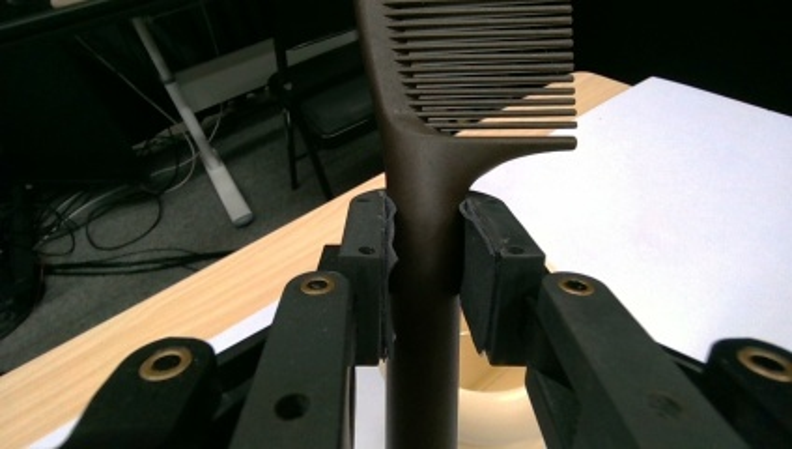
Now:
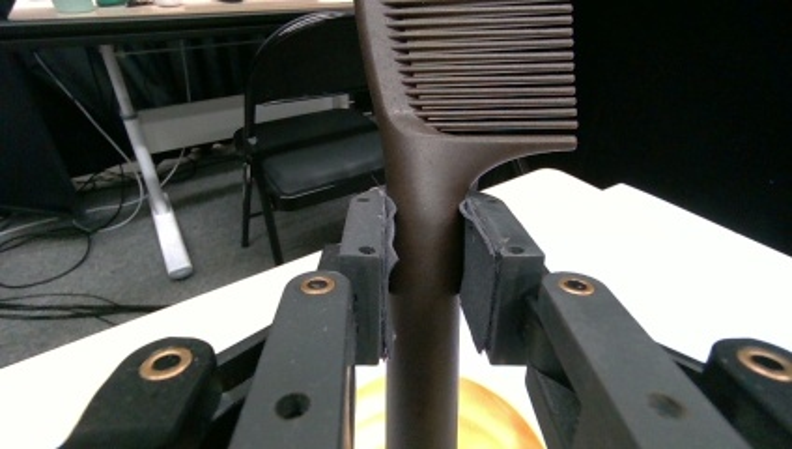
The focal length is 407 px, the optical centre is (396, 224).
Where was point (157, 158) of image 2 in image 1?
[200, 116]
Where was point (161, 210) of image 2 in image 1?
[213, 165]
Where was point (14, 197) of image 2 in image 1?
[90, 171]
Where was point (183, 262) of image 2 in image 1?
[244, 210]
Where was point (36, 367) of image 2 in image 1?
[177, 292]
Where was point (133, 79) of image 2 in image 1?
[162, 42]
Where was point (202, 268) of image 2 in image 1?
[261, 213]
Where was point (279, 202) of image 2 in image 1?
[321, 142]
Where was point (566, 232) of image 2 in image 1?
[594, 133]
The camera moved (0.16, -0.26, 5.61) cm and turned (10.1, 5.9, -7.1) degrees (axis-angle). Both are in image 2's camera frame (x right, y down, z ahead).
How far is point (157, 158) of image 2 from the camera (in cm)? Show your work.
Same point in image 1: (200, 116)
Lens distortion: small
Without the rotation = (200, 116) rotated by (-10.1, -5.9, 7.1) degrees = (165, 160)
Disparity in x = 165 − 157 = 8 px, too small to triangulate
Estimated depth ≈ 162.4 cm
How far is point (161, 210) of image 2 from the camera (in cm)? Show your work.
Same point in image 1: (213, 165)
Lens distortion: small
Without the rotation = (213, 165) rotated by (-10.1, -5.9, 7.1) degrees = (168, 210)
Disparity in x = 168 − 161 = 7 px, too small to triangulate
Estimated depth ≈ 145.6 cm
